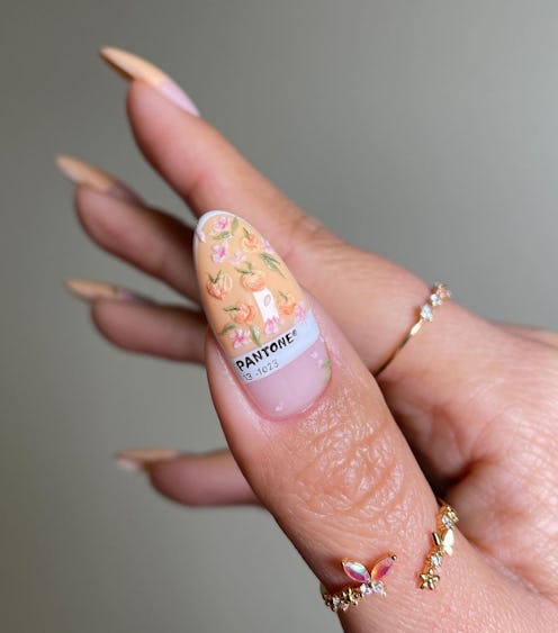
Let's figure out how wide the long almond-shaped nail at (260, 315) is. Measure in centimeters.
1.2 cm
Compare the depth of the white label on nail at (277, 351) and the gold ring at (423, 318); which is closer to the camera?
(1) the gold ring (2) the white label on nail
2
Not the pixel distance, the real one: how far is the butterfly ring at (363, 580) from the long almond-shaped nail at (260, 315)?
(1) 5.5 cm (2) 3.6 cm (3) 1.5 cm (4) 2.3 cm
2
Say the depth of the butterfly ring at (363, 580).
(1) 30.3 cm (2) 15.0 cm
2
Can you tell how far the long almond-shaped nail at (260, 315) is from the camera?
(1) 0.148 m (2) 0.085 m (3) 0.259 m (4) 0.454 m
1
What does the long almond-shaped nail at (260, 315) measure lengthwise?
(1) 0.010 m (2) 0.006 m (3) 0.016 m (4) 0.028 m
4
